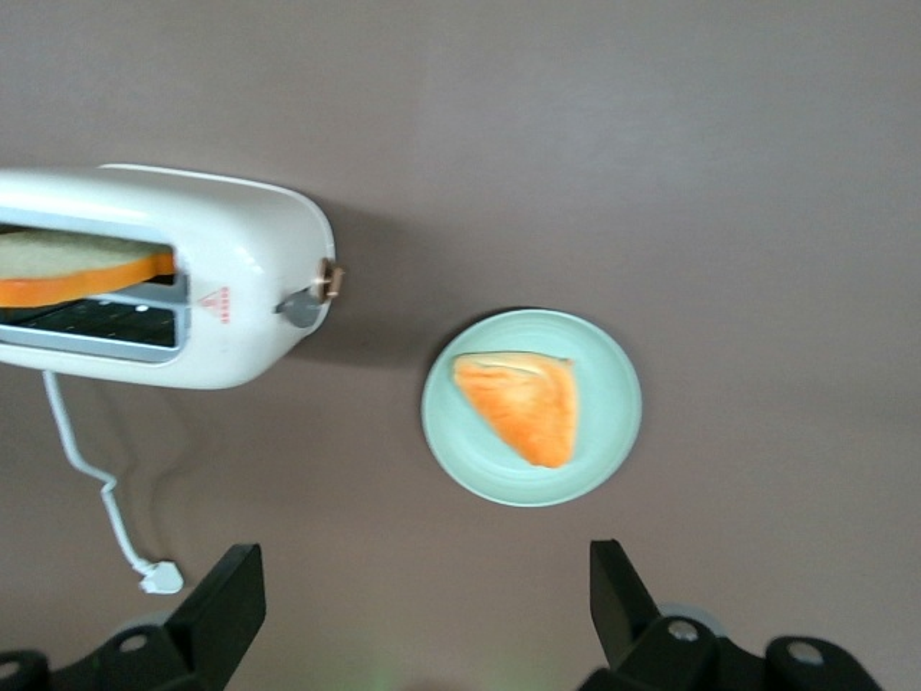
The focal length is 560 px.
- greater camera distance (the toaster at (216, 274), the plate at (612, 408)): plate
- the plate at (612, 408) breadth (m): 0.21
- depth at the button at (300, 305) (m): 0.36
